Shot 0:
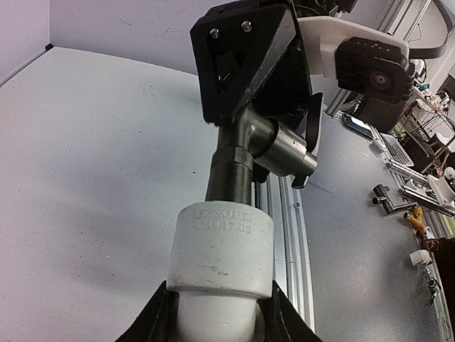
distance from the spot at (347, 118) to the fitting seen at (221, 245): 90.3 cm.
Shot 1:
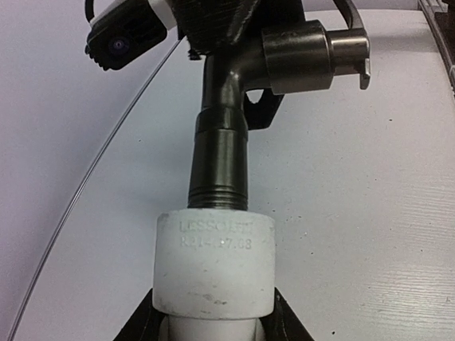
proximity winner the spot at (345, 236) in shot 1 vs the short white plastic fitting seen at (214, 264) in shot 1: The short white plastic fitting seen at (214, 264) in shot 1.
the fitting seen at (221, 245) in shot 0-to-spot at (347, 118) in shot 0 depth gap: 74.2 cm.
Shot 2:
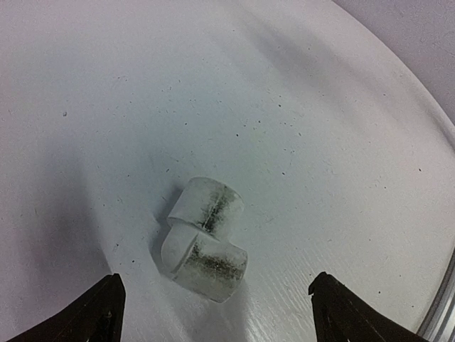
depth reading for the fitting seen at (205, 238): 12.0 cm.
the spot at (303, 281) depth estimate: 15.3 cm.
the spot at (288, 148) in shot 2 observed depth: 21.1 cm.
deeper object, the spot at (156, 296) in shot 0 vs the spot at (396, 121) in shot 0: The spot at (396, 121) in shot 0.
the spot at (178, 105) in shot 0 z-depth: 58.0 cm.
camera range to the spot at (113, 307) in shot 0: 26.0 cm.
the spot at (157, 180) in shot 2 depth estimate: 16.5 cm.
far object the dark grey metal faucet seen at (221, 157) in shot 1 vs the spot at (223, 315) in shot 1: The dark grey metal faucet seen at (221, 157) in shot 1.
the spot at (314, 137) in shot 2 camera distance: 22.8 cm.
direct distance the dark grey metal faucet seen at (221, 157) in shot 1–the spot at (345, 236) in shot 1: 27.9 cm.
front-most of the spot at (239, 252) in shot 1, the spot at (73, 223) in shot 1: The spot at (239, 252) in shot 1.
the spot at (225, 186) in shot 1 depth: 8.1 cm.
